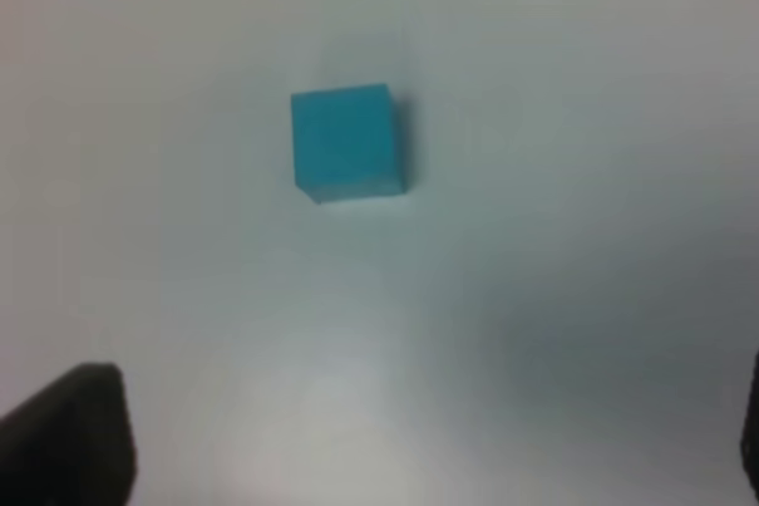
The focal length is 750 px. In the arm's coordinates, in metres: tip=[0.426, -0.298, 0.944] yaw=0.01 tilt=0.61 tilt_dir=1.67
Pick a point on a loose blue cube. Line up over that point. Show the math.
Loose blue cube: at (345, 142)
Spot straight below the gripper: (438, 388)
Gap right in the image ≈ -0.034 m
Gap up in the image ≈ 0.094 m
Image right, in the arm's axes = (cos(yaw), sin(yaw)) = (cos(0.01), sin(0.01)) = (1.000, 0.010)
Image up, in the arm's axes = (-sin(yaw), cos(yaw)) = (-0.010, 1.000)
Move = gap right * image right + gap up * image up = -0.034 * (1.000, 0.010) + 0.094 * (-0.010, 1.000) = (-0.035, 0.094) m
Target = tip + move = (0.426, -0.298) + (-0.035, 0.094) = (0.391, -0.204) m
Length of the move = sqrt((-0.035)^2 + 0.094^2) = 0.100 m
Lined up before moving (within 0.02 m)? 0.100 >= 0.02, so no
